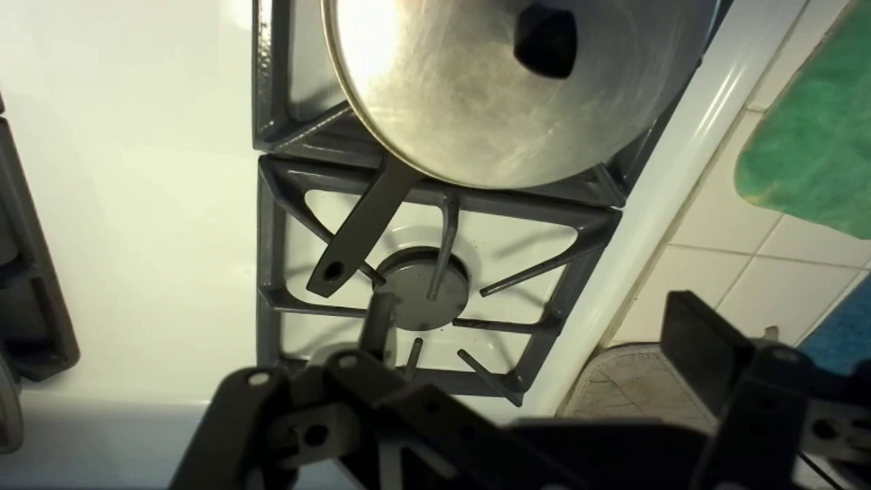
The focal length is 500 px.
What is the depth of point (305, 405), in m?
0.11
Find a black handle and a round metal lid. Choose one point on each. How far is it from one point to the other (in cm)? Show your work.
Black handle: at (364, 225), depth: about 27.5 cm
Round metal lid: at (503, 89), depth: about 20.9 cm
Offset in the image plane: about 8.7 cm
Depth offset = 27.5 - 20.9 = 6.6 cm
Distance = sqrt(offset in the image plane^2 + depth offset^2) = sqrt(8.7^2 + 6.6^2) = 10.9 cm
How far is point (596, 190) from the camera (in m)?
0.36
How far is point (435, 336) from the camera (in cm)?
45.9
